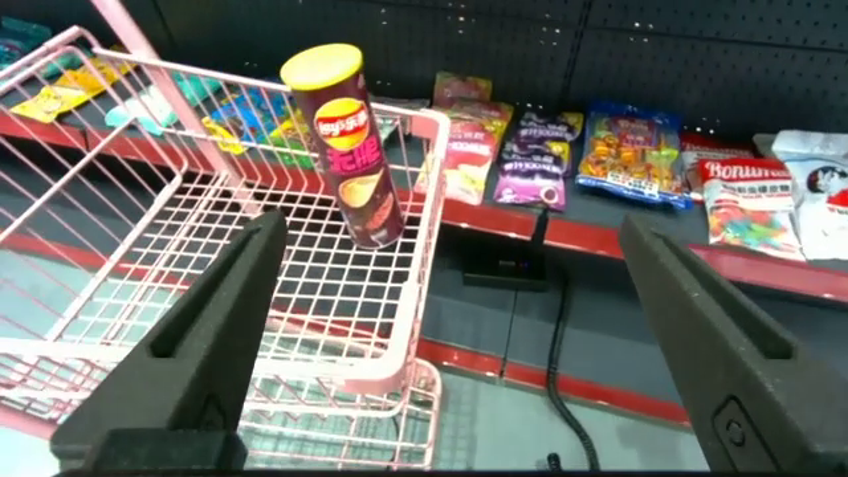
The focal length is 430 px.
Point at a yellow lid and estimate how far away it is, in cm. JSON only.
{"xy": [325, 64], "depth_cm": 35.3}
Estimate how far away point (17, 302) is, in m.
1.24
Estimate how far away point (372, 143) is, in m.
0.40
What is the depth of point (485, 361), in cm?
92.9
